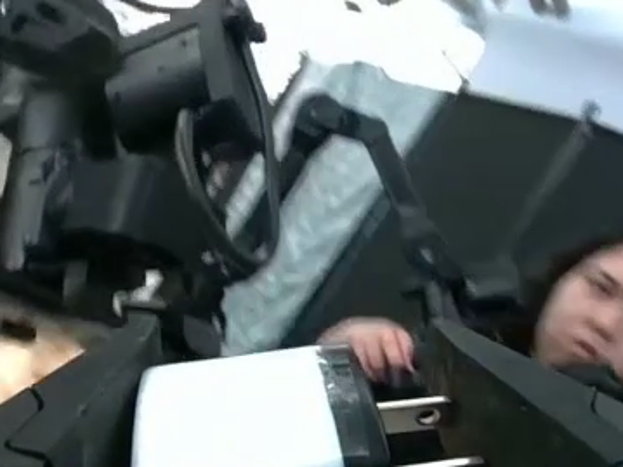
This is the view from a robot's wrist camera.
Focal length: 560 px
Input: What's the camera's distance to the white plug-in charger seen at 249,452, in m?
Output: Approx. 0.07m
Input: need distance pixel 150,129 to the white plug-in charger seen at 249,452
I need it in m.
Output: Approx. 0.22m
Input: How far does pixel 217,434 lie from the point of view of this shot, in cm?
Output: Approx. 7cm
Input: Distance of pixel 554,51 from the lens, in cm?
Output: Approx. 310cm
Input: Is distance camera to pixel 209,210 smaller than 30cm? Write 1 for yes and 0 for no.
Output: 1
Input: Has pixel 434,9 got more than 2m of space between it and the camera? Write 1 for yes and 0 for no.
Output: 1
